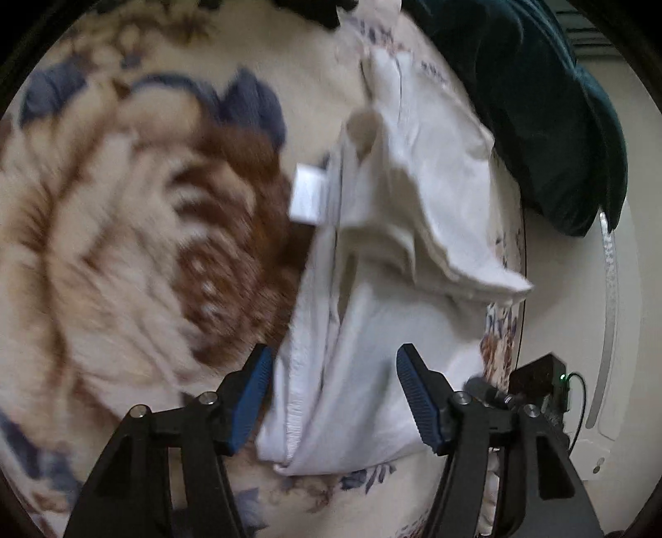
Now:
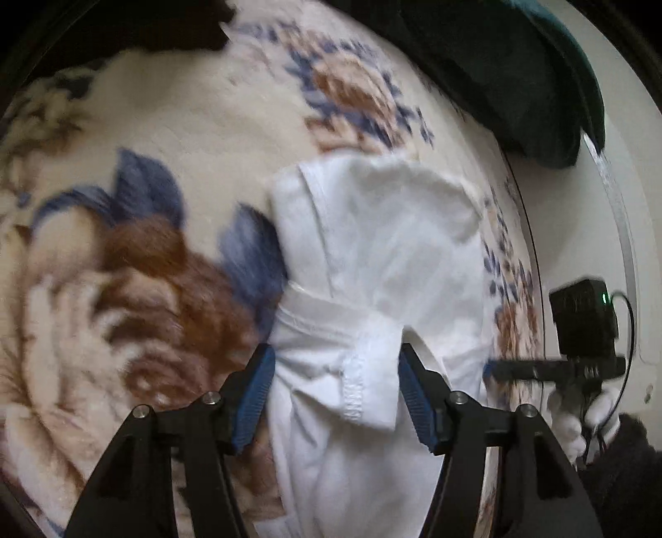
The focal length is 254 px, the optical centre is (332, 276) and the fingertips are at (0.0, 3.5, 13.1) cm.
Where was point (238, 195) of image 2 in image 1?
[329, 147]
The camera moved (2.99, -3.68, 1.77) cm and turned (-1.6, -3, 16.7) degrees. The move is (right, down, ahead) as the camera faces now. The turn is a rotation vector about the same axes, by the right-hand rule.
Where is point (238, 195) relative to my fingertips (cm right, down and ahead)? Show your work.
Match in image 1: (329, 147)
Lens distortion: small
Corrected for the turn = (329, 147) rotated by (1.6, 3, -16.7) degrees = (304, 143)
Disparity in x = 304 − 238 = 66 px
Pixels from centre = 304 − 332 = -28 px
Depth = (focal length × move right − pixels from centre × move ahead) / disparity = (254 × 2.99 − (-28) × 1.77) / 66 = (759.46 − (-49.56)) / 66 = 809.02 / 66 = 12.3 cm
Right of the camera ≈ -4.9 cm
Down from the camera ≈ -4.3 cm
Offset = (right, down, depth) − fingertips = (-4.9, -4.3, 12.3) − (0.0, 3.5, 13.1) = (-4.9, -7.8, -0.8) cm
Is that point where the fingertips would close? no
